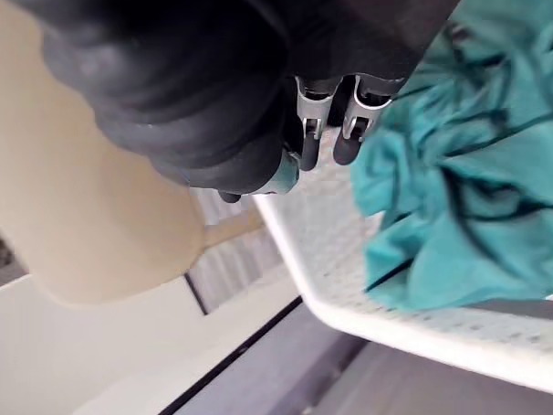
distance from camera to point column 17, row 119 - 265 mm
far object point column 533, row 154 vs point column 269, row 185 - point column 533, row 154
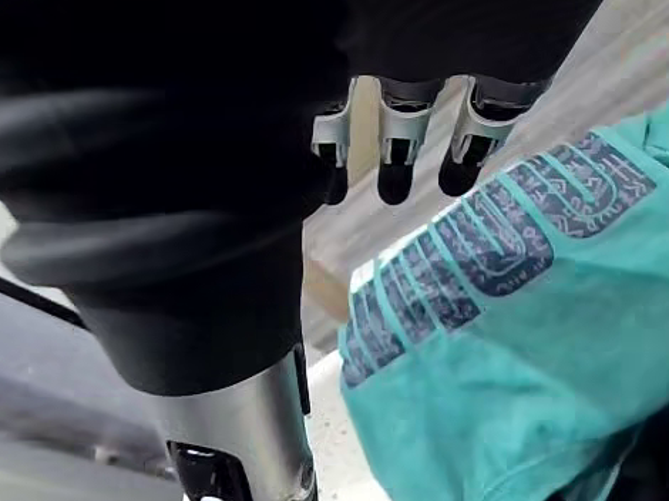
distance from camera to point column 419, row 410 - 214 mm
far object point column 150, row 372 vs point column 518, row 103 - point column 518, row 103
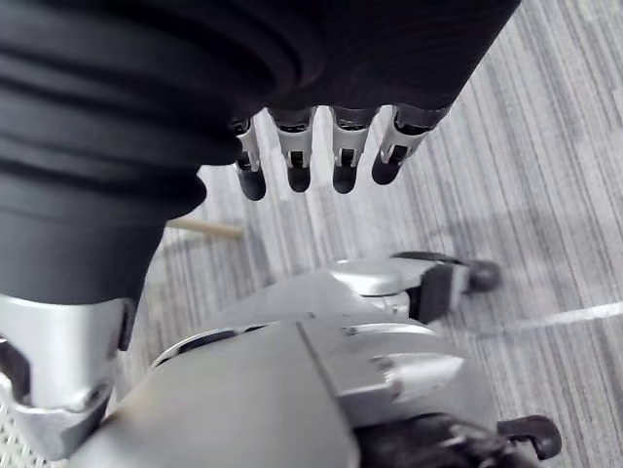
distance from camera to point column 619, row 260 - 464 mm
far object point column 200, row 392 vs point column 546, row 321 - point column 546, row 321
